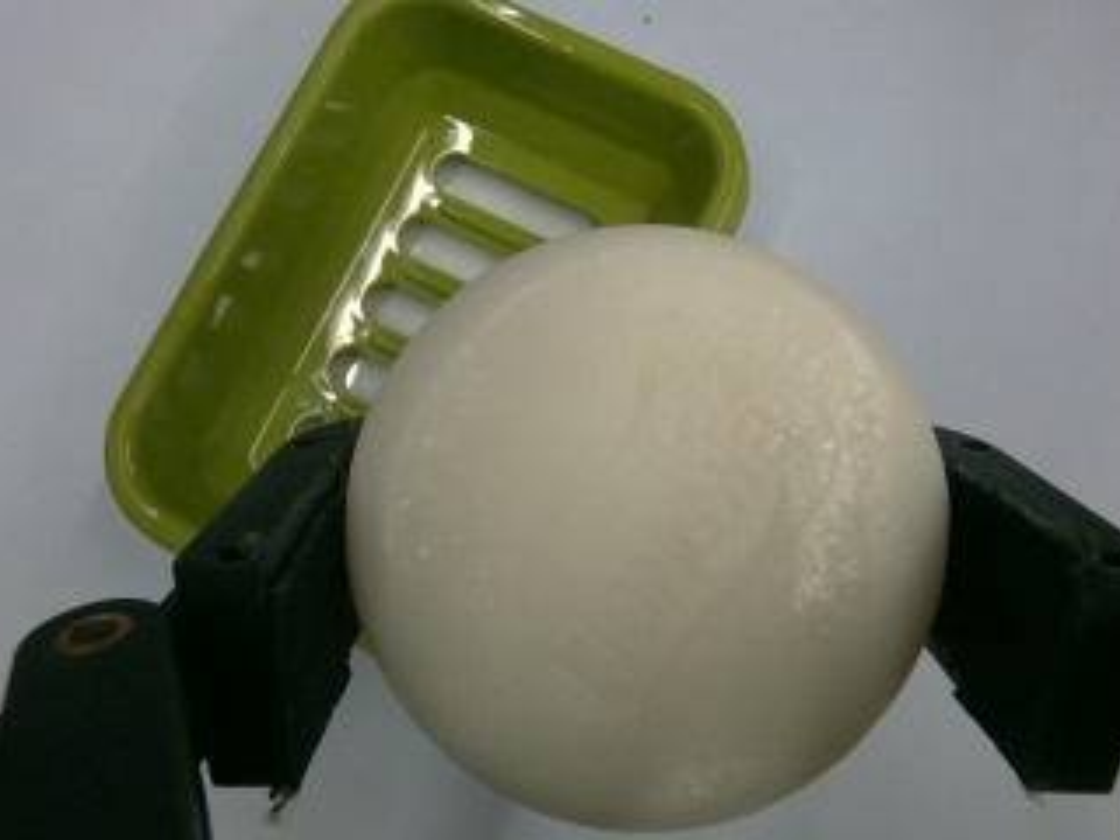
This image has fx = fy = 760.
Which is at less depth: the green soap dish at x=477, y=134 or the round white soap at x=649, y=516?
round white soap
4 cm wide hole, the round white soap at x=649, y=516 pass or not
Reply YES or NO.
NO
